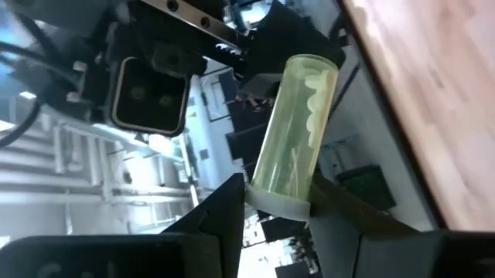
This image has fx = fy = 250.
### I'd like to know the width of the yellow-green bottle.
2.2 centimetres

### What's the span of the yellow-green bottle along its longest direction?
6.5 centimetres

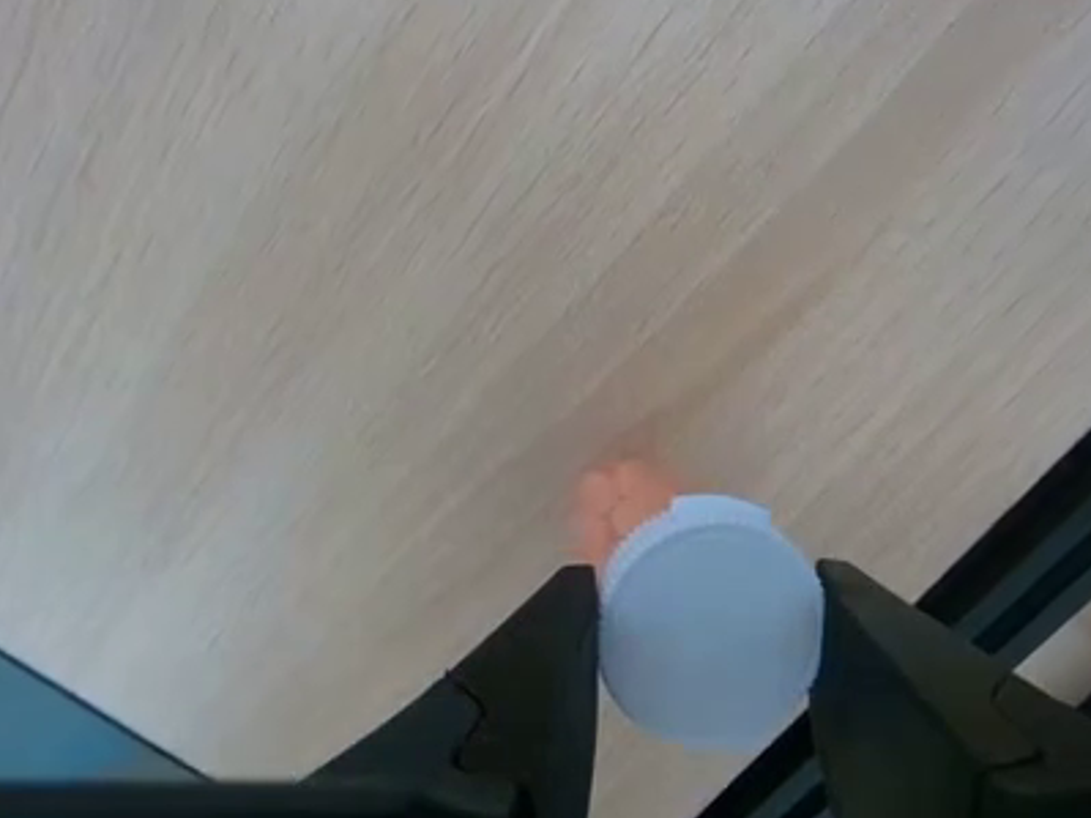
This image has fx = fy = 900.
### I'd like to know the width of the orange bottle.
2.4 centimetres

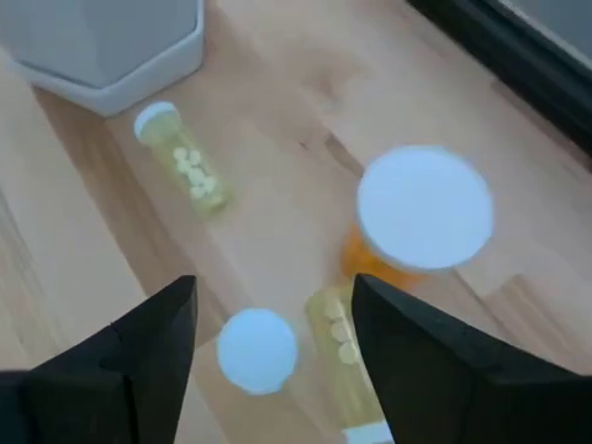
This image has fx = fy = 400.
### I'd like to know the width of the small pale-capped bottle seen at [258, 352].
2.7 centimetres

